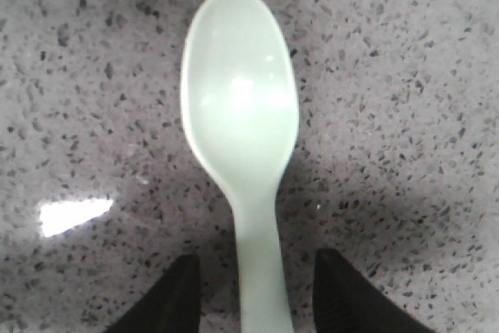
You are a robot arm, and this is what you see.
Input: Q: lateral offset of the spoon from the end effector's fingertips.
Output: Left by 4 millimeters.
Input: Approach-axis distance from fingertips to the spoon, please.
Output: ~13 millimeters.
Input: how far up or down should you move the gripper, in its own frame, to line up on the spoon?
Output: Up by 53 millimeters.
